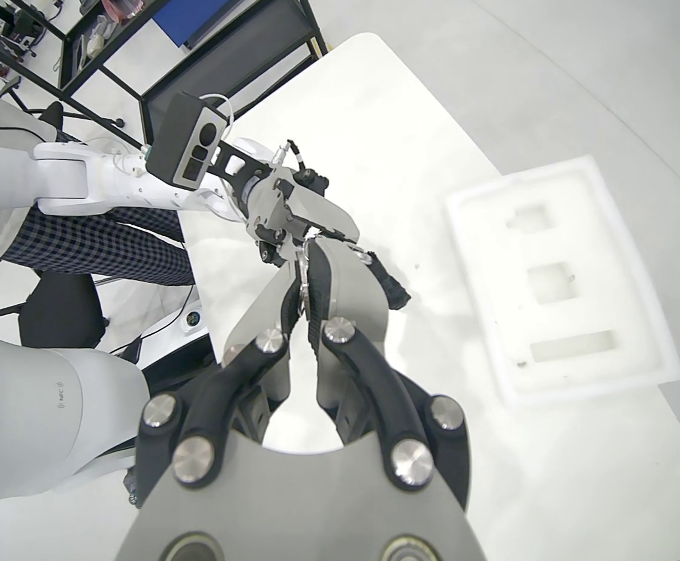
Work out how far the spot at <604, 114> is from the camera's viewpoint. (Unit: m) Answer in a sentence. The depth is 0.977 m.
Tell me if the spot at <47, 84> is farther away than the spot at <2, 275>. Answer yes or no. no
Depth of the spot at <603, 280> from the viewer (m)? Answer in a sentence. The camera is 0.387 m from the spot at <603, 280>.
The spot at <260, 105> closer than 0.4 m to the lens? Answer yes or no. no
